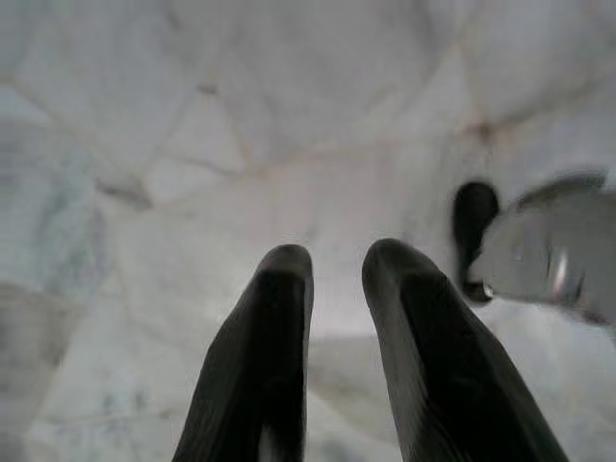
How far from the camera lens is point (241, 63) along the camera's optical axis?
0.67m

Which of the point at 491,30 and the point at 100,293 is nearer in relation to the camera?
the point at 491,30

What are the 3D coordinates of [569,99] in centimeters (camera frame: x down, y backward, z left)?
(-20.1, -58.6, -39.5)

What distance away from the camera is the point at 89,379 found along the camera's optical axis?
84.2 centimetres

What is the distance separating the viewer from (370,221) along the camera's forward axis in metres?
0.66

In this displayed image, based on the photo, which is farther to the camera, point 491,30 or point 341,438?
point 341,438

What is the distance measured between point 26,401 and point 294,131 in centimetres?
85.3

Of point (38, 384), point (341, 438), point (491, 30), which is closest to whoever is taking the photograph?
point (491, 30)

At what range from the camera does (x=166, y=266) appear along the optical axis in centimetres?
75.6

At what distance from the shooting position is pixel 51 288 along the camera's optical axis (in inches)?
33.12

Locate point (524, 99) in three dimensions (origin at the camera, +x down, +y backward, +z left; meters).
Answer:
(-0.205, -0.597, -0.332)

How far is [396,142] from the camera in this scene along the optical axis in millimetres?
636

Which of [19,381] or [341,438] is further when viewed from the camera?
[19,381]

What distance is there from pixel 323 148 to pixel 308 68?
0.441ft

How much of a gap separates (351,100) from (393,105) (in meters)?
0.07

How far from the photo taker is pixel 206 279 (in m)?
0.74

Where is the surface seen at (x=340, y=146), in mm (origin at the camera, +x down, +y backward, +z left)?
(-142, -652, -52)

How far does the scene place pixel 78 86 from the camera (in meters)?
0.83

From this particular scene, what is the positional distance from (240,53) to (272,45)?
0.06 m

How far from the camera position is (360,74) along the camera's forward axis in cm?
63.3

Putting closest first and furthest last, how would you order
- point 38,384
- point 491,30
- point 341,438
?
point 491,30 → point 341,438 → point 38,384

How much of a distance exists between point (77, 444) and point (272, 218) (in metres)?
0.69

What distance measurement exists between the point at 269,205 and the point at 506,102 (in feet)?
1.37
